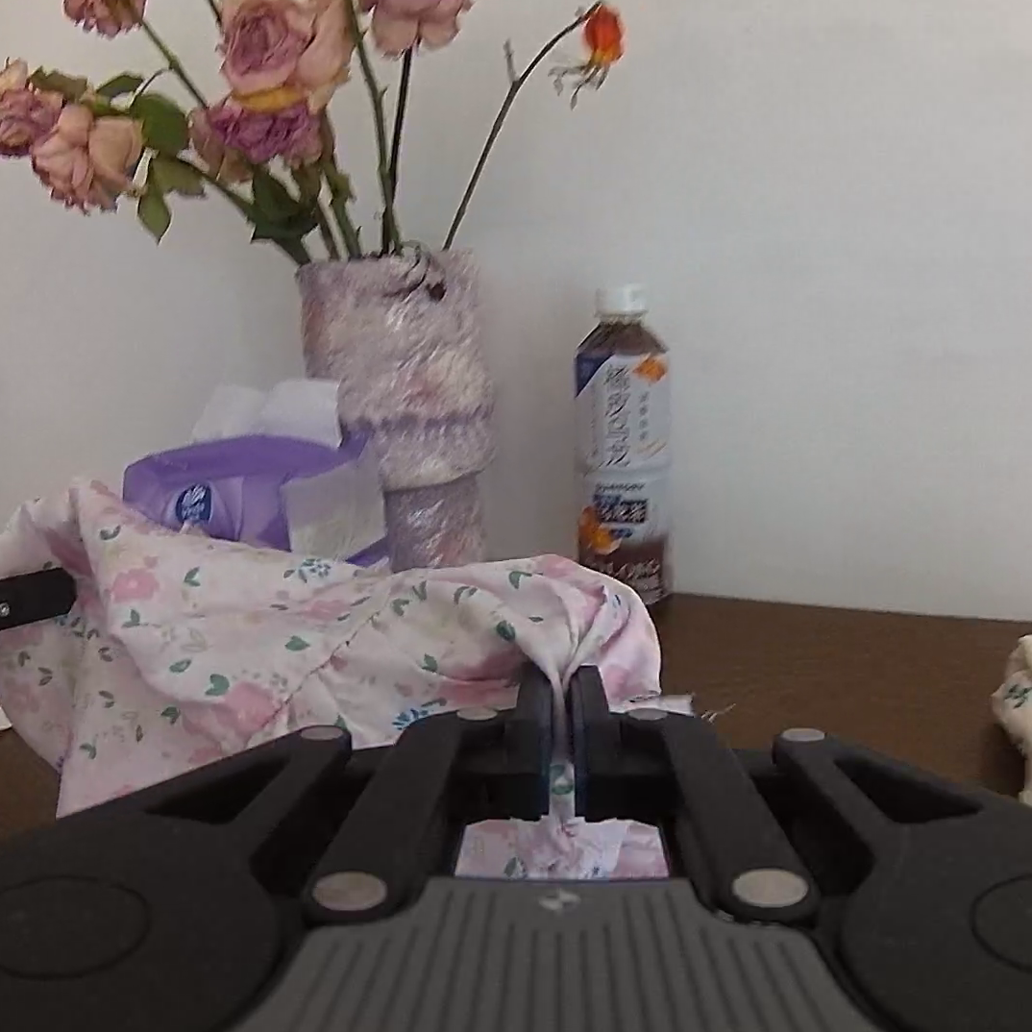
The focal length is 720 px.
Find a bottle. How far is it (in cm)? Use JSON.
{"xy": [619, 366], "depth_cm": 41.8}
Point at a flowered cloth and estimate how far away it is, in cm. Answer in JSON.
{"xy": [191, 652], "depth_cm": 16.0}
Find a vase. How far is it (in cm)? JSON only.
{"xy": [389, 327], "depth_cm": 41.9}
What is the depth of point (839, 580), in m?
0.472
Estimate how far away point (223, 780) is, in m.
0.074
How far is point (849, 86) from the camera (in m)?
0.368
